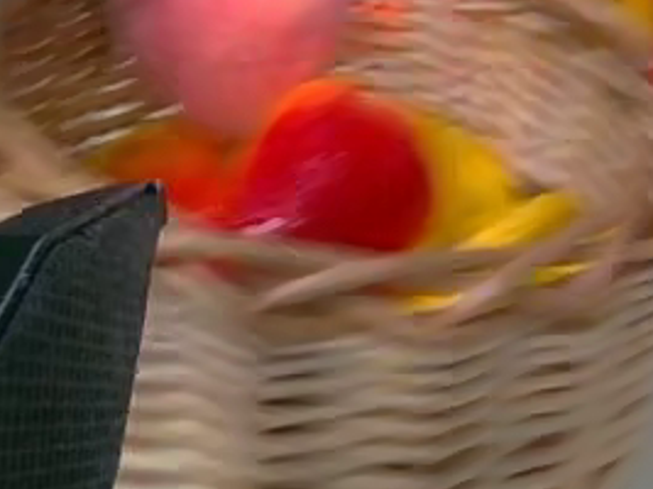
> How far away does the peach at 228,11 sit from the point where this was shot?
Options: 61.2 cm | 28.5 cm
28.5 cm
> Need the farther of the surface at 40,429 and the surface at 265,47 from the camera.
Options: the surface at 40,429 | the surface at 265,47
the surface at 265,47
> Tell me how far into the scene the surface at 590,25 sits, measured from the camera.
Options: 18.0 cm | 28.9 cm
28.9 cm
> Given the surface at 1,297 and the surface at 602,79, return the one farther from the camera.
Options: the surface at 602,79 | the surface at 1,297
the surface at 602,79
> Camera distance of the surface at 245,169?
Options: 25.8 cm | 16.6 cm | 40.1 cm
25.8 cm
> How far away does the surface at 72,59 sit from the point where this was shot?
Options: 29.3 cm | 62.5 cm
29.3 cm
